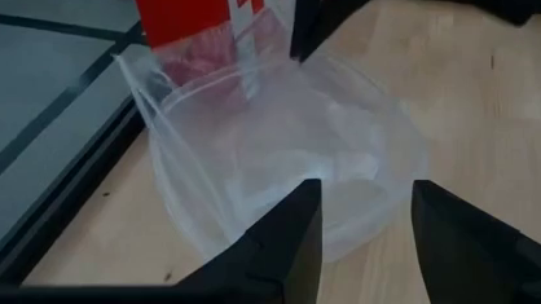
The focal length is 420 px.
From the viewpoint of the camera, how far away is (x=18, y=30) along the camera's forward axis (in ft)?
6.88

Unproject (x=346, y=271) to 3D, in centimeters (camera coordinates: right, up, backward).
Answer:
(5.0, -7.8, -27.6)

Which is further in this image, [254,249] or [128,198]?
[128,198]

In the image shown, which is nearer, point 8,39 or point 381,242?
point 381,242

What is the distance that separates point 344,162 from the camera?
33.2 centimetres

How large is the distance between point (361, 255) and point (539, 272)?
0.758ft

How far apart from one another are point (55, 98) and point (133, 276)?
1642 millimetres

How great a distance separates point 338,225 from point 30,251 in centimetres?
20.4

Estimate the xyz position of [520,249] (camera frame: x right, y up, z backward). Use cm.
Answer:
(4.1, -1.6, -6.5)

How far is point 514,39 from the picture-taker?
0.42 meters

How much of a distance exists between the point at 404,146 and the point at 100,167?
242 mm

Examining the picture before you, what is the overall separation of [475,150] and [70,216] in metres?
0.32

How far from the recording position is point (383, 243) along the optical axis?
285mm

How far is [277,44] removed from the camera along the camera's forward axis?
38.7cm

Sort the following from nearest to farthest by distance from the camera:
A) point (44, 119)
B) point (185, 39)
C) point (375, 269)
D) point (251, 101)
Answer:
point (375, 269) < point (185, 39) < point (251, 101) < point (44, 119)

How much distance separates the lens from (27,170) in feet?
4.87

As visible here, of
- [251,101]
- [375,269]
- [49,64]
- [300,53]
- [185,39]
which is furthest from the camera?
[49,64]

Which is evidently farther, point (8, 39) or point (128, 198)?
point (8, 39)

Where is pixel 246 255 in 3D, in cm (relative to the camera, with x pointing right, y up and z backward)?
(-0.4, -1.6, -6.9)

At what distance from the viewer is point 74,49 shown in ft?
6.41

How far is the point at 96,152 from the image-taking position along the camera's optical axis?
352mm

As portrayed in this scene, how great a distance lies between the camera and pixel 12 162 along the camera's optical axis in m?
1.52

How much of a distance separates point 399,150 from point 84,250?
0.797ft
